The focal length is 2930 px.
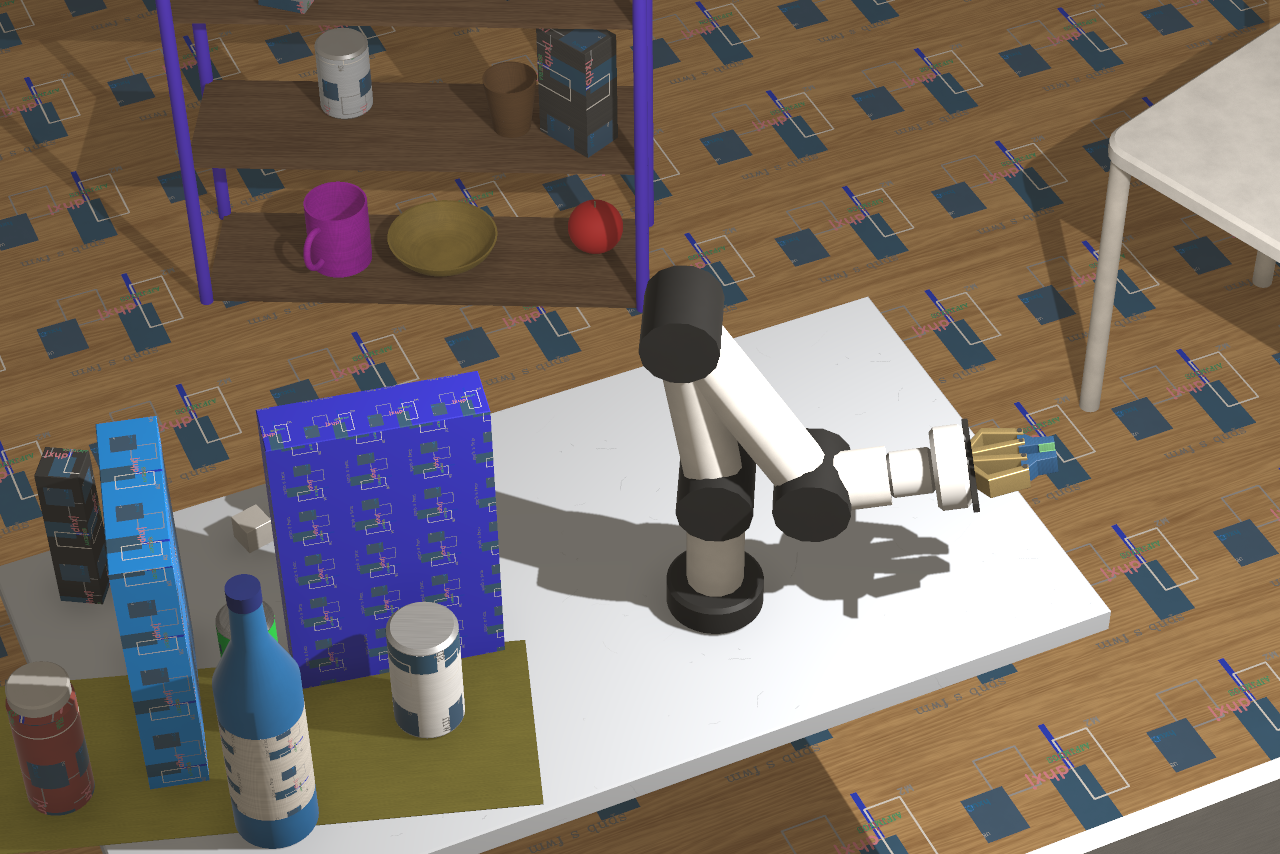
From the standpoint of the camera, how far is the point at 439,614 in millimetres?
2653

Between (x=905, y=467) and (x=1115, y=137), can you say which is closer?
(x=905, y=467)

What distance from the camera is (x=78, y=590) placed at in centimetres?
282.2

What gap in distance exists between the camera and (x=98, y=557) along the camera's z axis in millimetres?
2803

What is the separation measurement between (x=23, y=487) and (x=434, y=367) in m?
0.59

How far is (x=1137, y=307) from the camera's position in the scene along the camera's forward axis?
4.19 meters

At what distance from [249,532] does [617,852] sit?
82.7 cm

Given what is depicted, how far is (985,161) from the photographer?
174.68 inches

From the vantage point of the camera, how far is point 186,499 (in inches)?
154.65

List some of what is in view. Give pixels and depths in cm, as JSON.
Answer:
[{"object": "box", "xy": [73, 524], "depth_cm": 275.8}, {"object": "jar", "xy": [49, 738], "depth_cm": 256.5}]

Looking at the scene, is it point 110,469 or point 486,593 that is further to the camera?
point 486,593

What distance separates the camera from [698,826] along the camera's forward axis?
138.51 inches

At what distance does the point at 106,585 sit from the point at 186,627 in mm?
247

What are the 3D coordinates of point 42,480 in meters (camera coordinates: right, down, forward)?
(-0.556, 0.050, 2.721)

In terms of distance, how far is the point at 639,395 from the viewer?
3041 mm

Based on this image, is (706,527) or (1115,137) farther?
(1115,137)

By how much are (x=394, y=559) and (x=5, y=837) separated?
427 mm

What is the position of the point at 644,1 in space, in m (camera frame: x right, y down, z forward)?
(0.006, -0.556, 3.822)
